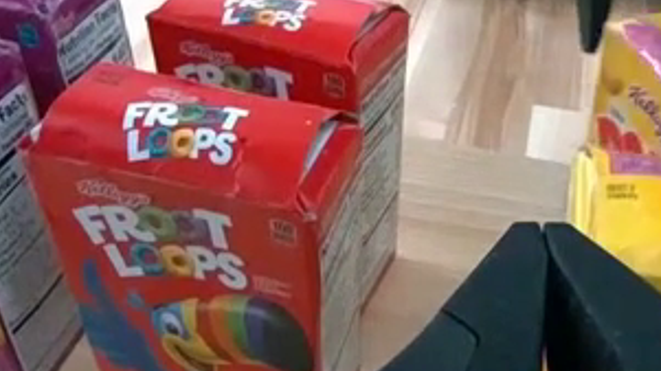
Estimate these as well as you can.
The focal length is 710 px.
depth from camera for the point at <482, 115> 47.4 cm from the camera.
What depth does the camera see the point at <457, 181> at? Roughly 35.9 cm from the viewpoint.
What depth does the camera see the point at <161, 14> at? It's about 24.3 cm away.
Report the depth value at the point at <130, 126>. Estimated at 19.0 cm.
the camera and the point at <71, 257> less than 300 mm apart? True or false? true
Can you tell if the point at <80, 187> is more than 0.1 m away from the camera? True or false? true
